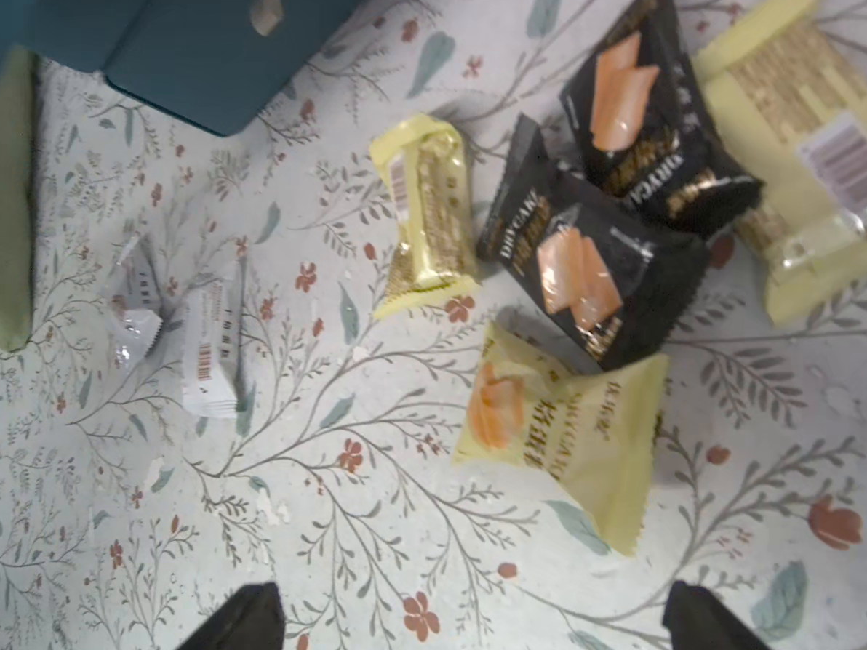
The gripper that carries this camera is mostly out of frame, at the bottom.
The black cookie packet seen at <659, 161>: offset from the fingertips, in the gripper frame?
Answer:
Right by 2.2 inches; up by 2.6 inches; forward by 3.7 inches
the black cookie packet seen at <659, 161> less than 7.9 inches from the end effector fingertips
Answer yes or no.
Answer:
Yes
